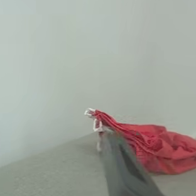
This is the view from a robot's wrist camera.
Q: Would the spot at pixel (166, 134) be farther from the viewpoint than the spot at pixel (112, 90)?
1) Yes 2) No
A: 2)
Q: Which of the two, the spot at pixel (195, 71) or the spot at pixel (68, 62), is further from the camera?
1) the spot at pixel (195, 71) 2) the spot at pixel (68, 62)
A: 1)
Q: Could you estimate how far the spot at pixel (9, 99) is from the camera?
1) 38.5cm 2) 24.2cm 3) 61.4cm 4) 97.9cm
A: 3)
Q: Going by depth from the camera, is the spot at pixel (181, 90) the nearer one relative to the spot at pixel (159, 28)?
1) No 2) Yes
A: 1)
Q: How far are the spot at pixel (195, 71) and the spot at pixel (9, 99) from each other?
1) 459.3cm 2) 140.0cm 3) 77.3cm 4) 253.6cm
A: 3)
